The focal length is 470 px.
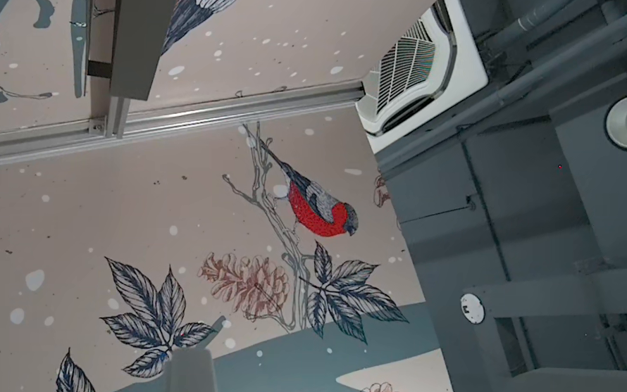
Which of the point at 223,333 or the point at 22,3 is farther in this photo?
the point at 223,333

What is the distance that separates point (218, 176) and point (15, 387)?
0.490 m

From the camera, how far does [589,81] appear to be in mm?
2248

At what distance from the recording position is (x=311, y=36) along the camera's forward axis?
829 millimetres

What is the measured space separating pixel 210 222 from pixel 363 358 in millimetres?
365

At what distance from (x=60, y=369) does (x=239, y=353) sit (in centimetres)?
30.2

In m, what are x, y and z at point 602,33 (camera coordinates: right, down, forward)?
(0.939, -0.512, 1.987)

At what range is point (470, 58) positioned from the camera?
2359mm

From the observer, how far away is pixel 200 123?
35.40 inches

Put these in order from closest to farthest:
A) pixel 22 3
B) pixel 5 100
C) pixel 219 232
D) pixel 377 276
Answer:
1. pixel 22 3
2. pixel 5 100
3. pixel 219 232
4. pixel 377 276

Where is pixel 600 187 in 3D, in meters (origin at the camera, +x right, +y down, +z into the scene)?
(1.070, -0.019, 2.244)

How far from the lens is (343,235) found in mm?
968

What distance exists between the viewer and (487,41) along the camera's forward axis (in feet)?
7.854

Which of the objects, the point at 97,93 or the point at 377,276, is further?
the point at 377,276

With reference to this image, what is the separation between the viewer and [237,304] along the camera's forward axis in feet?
2.749

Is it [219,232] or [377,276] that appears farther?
[377,276]

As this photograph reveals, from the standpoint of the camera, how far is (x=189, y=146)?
884 mm

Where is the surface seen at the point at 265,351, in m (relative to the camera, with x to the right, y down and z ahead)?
(-0.090, 0.258, 0.837)

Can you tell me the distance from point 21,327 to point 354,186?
26.38 inches

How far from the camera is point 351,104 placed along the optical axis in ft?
3.507

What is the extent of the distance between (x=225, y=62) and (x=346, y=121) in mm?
338

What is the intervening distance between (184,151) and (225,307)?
284 mm

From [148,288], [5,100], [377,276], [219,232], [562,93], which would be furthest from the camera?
[562,93]
